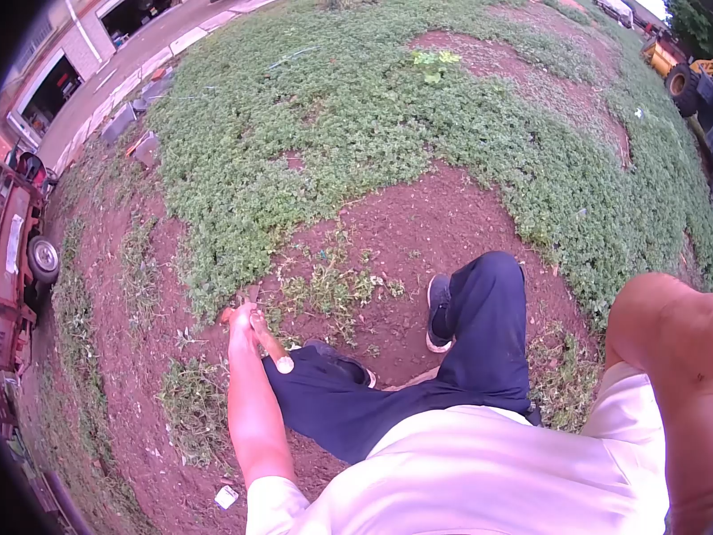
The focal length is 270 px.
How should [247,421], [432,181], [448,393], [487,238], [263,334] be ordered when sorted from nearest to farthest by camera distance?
1. [247,421]
2. [263,334]
3. [448,393]
4. [487,238]
5. [432,181]

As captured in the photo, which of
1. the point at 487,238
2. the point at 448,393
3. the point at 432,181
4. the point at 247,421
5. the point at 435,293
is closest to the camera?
the point at 247,421

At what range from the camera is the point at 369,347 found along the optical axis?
945mm

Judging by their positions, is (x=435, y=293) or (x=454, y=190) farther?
(x=454, y=190)

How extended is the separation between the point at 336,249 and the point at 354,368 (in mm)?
453

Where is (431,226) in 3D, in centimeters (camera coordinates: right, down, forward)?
(29.6, -16.2, 105.2)

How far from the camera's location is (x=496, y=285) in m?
0.456

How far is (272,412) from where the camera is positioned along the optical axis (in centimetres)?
38.2

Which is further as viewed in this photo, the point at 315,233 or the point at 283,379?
the point at 315,233

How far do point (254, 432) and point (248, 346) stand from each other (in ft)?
0.613

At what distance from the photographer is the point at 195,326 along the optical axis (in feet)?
3.175

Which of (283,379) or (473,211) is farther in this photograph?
(473,211)

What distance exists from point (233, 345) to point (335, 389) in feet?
0.710

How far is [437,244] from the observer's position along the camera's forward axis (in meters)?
1.029

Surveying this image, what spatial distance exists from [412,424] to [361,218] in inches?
32.68

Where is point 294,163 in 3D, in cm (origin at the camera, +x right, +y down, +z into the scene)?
(-31.4, -50.9, 126.1)

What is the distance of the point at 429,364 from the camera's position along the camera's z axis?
903 millimetres

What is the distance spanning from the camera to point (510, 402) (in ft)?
1.449

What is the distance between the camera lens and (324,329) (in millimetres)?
937

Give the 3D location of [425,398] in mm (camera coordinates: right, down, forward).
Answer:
(136, 270, 504)

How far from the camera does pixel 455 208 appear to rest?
1.072 m

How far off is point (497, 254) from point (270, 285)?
33.23 inches

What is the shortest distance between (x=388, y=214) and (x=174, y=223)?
115.7 cm
